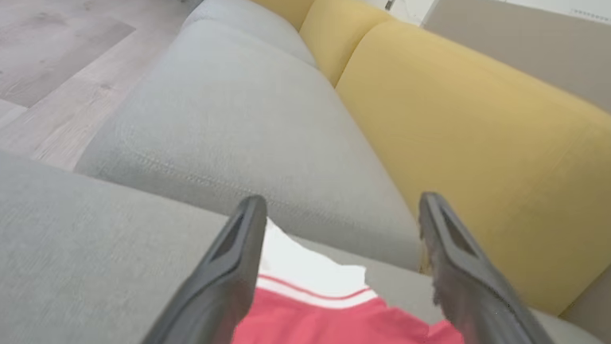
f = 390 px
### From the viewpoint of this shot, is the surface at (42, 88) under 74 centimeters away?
Nope.

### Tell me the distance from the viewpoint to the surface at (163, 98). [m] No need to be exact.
0.67

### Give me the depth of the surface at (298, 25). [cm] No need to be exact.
269

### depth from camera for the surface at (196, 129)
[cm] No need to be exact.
61

